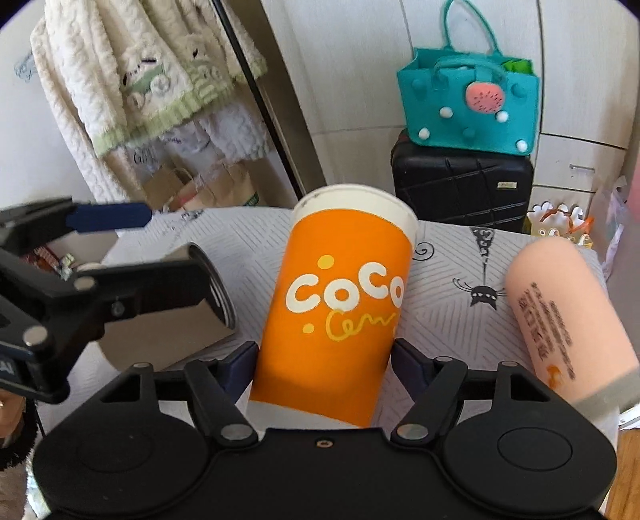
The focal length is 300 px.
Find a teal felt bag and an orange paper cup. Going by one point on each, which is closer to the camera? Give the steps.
Teal felt bag: pixel (461, 100), depth ≈ 45.9 cm
Orange paper cup: pixel (334, 315), depth ≈ 12.1 cm
Compare the depths: 12.1 < 45.9
Closer to the camera: orange paper cup
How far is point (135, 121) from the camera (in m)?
0.510
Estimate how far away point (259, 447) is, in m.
0.053
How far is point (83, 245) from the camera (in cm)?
102.3
